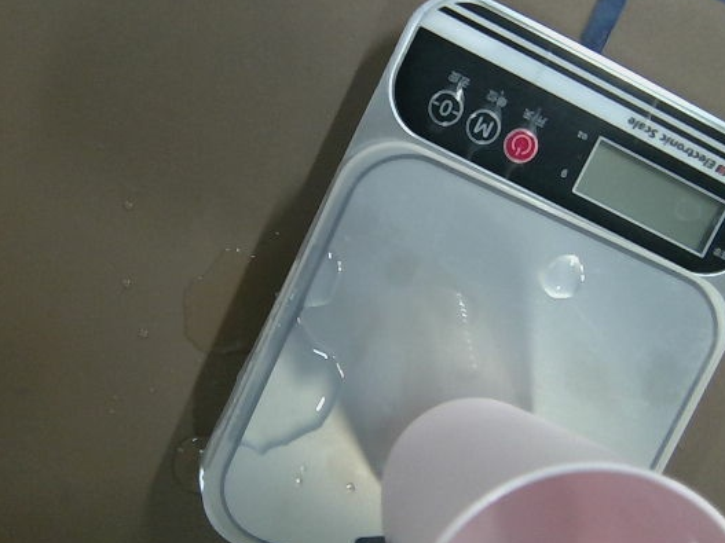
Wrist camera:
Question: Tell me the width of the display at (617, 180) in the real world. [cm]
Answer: 2.0cm

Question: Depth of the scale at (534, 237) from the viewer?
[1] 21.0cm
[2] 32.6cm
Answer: 1

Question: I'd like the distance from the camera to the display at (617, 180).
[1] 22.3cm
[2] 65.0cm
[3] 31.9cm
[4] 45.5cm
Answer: 1

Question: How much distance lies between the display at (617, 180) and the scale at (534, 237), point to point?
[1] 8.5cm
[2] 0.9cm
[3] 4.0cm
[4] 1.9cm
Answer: 3

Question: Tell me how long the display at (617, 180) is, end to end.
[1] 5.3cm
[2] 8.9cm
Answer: 1

